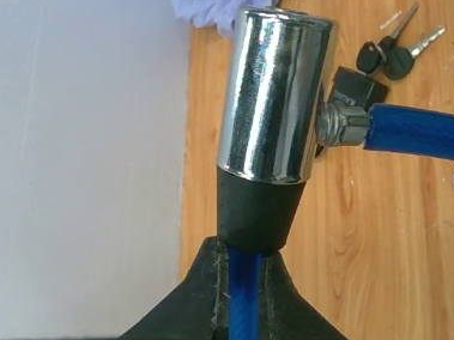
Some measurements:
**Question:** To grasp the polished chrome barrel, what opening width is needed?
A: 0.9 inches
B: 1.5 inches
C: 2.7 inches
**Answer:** A

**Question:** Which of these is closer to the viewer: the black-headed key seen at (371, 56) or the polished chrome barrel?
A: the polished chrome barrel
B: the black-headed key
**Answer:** A

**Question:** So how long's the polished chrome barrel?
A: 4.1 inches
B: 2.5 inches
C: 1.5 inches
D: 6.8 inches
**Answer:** C

